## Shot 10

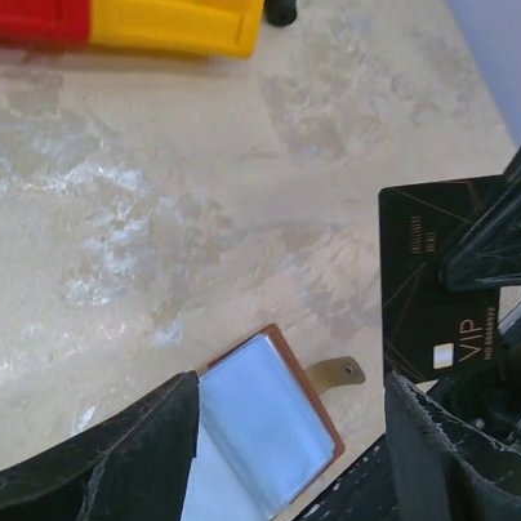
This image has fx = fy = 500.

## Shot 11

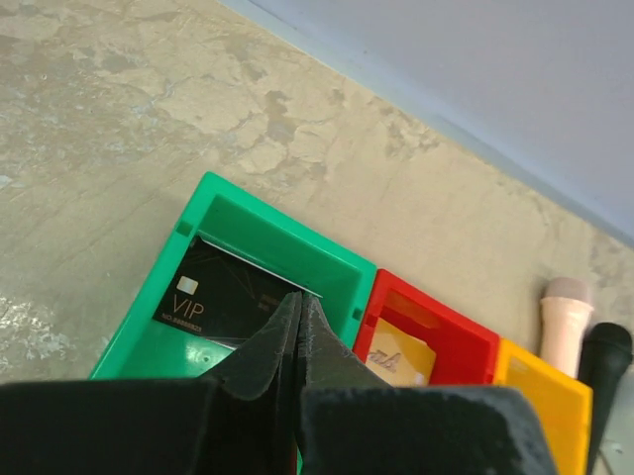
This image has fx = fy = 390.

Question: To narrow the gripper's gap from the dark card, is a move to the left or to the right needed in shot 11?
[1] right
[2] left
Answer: [2]

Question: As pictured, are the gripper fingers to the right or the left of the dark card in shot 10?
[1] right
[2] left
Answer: [2]

